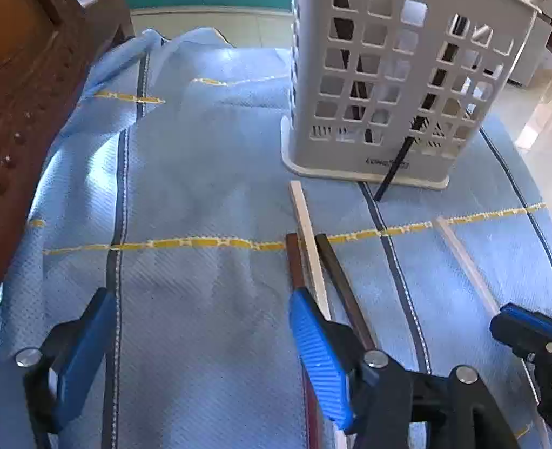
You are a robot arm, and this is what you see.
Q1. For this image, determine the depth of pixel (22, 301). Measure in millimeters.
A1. 109 millimeters

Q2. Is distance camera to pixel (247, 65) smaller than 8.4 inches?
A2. no

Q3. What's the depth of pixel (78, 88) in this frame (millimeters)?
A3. 159 millimeters

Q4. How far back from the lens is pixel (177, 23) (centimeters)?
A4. 119.0 centimeters

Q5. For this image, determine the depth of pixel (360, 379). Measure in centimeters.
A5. 7.9 centimeters

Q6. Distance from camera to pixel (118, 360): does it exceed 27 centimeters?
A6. no

